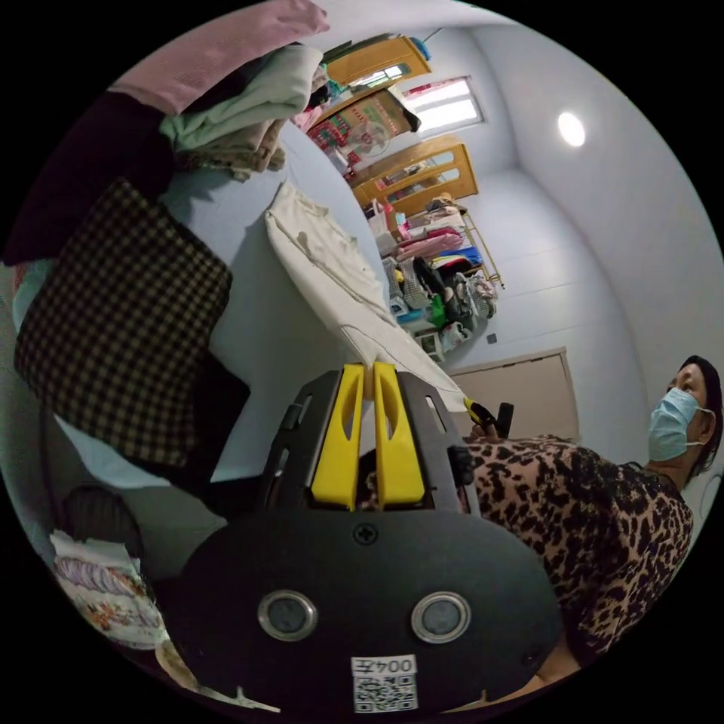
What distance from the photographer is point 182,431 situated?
0.785 ft

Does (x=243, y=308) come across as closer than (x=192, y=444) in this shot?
No

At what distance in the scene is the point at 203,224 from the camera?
30.8 centimetres

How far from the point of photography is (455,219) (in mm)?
2393

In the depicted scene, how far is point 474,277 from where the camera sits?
2.210 metres

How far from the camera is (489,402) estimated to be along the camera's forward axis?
87.39 inches

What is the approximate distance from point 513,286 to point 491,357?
3.399ft

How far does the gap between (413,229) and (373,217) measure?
67.0 cm

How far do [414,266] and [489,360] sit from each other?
4.778ft

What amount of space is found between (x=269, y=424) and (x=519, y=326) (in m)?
2.862

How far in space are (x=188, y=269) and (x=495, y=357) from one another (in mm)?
2826

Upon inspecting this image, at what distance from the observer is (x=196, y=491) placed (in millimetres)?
255

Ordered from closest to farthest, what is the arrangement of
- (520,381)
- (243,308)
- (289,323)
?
(243,308), (289,323), (520,381)

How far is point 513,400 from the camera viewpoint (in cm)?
205.2

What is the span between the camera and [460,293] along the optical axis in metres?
2.180

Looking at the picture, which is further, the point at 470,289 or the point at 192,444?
the point at 470,289

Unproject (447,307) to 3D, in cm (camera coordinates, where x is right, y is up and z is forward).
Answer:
(94.8, 68.7, 222.4)

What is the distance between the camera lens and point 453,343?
235.5cm

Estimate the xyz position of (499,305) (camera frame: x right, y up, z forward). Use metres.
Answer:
(1.771, 0.824, 2.360)

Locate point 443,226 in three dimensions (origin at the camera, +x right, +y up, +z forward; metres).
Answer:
(1.055, 1.872, 2.329)

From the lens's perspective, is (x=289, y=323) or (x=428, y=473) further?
(x=289, y=323)

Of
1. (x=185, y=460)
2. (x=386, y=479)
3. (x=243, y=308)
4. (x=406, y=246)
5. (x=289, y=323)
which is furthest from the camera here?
(x=406, y=246)

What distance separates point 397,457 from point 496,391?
2644 millimetres
